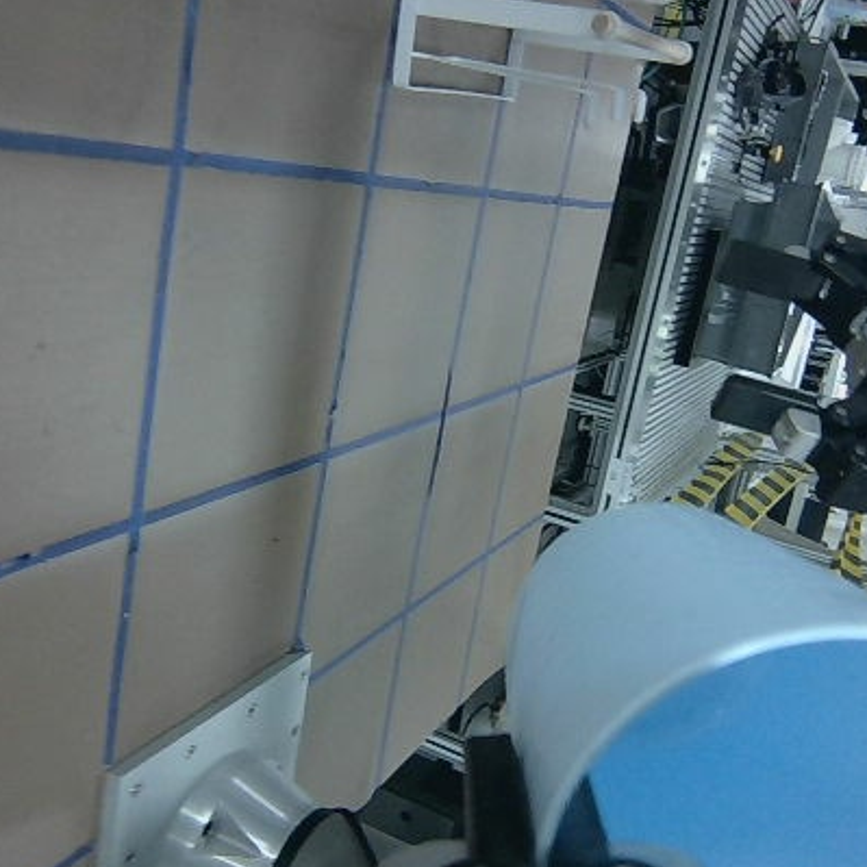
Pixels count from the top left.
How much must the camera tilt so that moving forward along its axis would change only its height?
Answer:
68°
